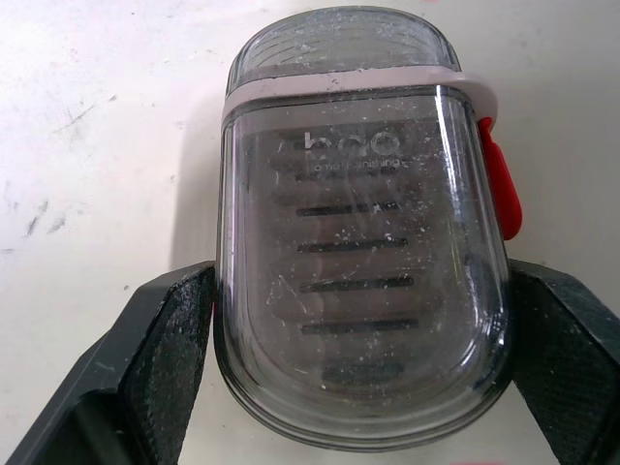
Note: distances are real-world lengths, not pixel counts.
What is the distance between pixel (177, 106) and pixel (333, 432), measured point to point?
approximately 120 mm
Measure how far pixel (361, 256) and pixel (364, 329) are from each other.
approximately 15 mm
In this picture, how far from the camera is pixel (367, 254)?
approximately 81 mm
